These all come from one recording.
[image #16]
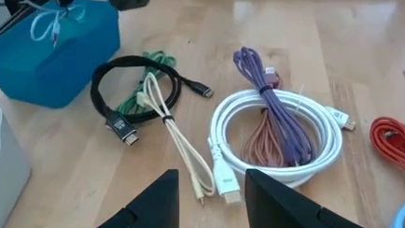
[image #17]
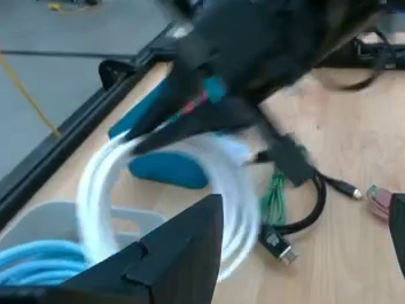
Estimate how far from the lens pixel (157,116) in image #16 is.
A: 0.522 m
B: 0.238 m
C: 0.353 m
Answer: C
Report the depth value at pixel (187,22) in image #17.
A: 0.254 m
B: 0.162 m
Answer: A
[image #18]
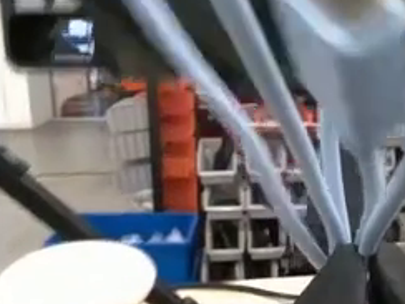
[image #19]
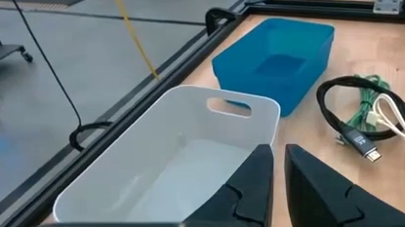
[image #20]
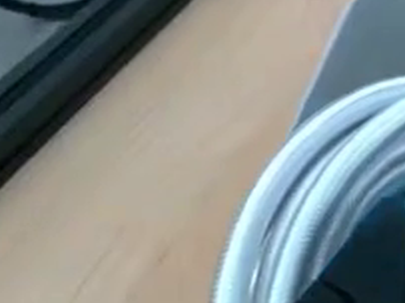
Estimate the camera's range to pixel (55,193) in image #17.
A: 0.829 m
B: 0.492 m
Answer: B
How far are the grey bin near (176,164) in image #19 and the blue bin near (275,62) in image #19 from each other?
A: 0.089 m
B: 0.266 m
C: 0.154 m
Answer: B
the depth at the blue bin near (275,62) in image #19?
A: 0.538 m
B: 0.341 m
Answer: A
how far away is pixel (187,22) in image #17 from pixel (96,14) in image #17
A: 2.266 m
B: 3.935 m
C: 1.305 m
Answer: B
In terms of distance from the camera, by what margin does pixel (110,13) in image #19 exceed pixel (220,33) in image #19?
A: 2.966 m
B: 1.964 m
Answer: A
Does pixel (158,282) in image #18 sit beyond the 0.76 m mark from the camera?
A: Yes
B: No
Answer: B
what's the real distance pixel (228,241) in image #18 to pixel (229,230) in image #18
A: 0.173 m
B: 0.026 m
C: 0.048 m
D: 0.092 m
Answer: C
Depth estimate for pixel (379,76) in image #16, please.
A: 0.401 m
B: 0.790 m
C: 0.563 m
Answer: A
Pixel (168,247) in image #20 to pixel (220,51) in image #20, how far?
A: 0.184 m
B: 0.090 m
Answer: B
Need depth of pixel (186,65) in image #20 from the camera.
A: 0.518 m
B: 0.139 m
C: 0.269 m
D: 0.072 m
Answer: C
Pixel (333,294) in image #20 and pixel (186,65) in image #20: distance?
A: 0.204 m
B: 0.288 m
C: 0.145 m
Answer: A
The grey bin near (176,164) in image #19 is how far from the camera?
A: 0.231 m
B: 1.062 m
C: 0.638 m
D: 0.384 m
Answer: D
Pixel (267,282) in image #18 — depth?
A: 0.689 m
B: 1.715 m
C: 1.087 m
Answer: A
